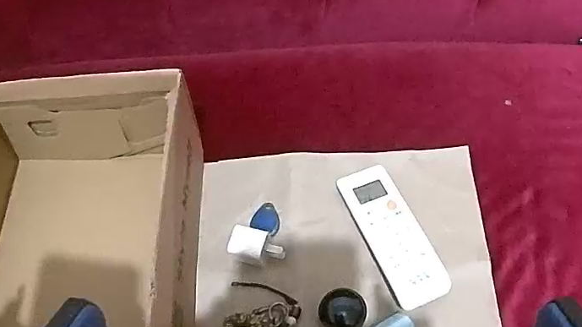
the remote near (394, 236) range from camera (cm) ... 44
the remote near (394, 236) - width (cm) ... 5
